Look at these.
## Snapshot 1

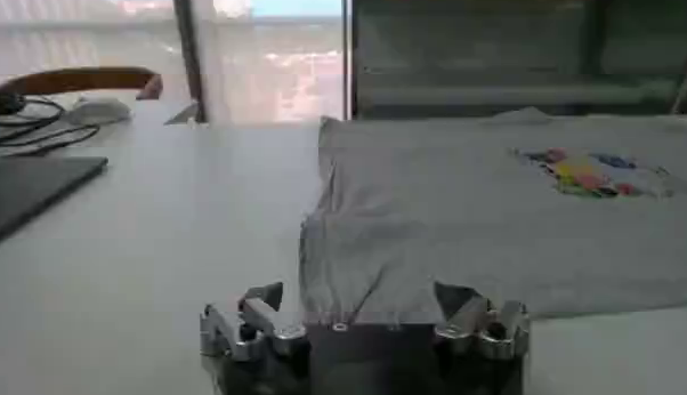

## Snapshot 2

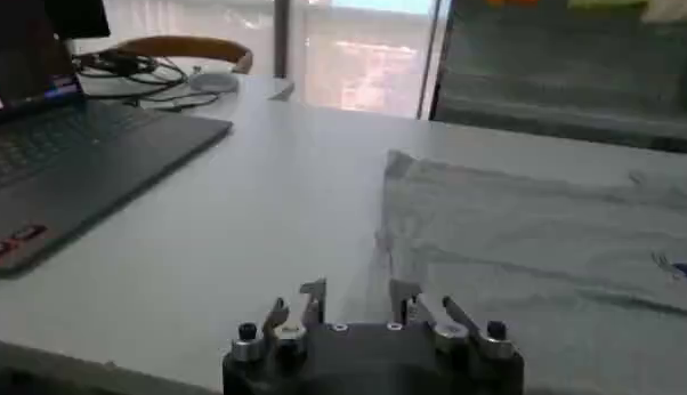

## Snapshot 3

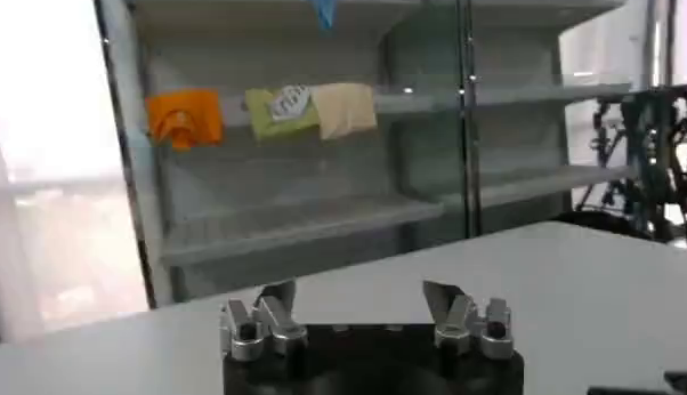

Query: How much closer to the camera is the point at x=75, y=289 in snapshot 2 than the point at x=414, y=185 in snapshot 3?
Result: 1252 millimetres.
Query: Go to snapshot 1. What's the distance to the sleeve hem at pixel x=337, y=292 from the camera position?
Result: 253 millimetres.
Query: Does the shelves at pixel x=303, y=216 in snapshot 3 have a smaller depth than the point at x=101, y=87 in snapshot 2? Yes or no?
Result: No.
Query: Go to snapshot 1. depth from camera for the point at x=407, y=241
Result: 309 millimetres.
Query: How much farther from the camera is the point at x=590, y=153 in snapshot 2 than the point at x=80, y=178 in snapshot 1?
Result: 207 millimetres.
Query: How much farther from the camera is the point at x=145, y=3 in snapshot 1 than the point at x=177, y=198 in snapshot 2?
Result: 1223 millimetres.
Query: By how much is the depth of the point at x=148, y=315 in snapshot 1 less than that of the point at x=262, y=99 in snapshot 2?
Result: 508 millimetres.
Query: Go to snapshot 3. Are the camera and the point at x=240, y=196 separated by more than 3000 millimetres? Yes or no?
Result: No.
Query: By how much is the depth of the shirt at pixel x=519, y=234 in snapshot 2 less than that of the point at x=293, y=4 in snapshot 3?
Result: 766 millimetres.
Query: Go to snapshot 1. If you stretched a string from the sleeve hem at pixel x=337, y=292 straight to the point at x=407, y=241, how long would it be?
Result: 84 millimetres.
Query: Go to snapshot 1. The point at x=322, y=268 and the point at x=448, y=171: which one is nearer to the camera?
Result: The point at x=322, y=268.
